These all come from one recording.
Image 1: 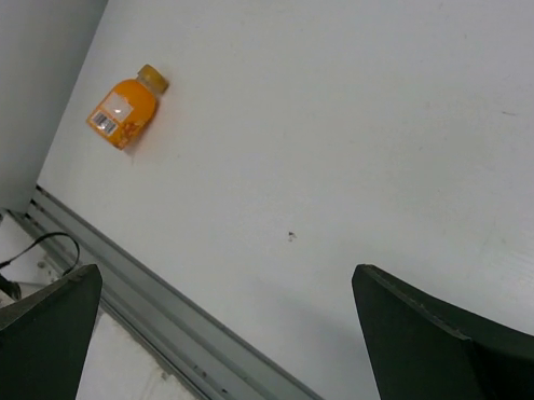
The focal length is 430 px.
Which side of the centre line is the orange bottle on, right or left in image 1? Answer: left
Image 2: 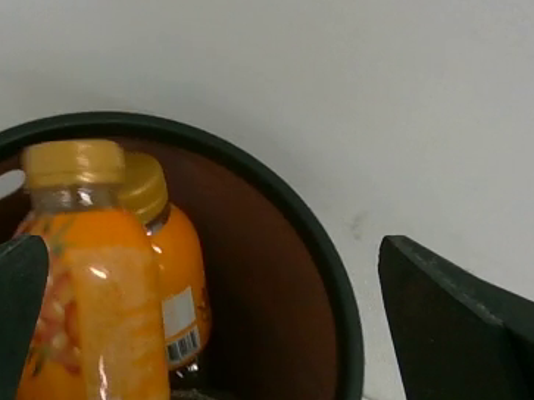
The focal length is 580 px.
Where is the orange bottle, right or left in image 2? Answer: left
